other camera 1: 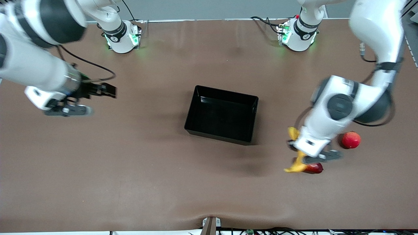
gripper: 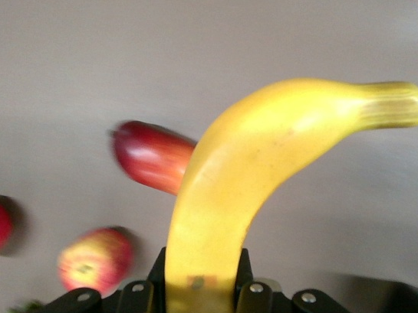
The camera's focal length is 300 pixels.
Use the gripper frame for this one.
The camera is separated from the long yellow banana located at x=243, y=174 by 0.116m.
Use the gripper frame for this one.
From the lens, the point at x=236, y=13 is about 0.347m away.
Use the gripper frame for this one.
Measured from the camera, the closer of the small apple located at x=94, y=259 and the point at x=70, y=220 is the small apple located at x=94, y=259.
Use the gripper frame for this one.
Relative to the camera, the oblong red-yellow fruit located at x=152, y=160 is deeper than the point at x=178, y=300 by 0.187m.
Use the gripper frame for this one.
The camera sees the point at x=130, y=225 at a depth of 0.374m.
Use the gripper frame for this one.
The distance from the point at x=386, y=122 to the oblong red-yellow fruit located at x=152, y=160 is 0.235m.
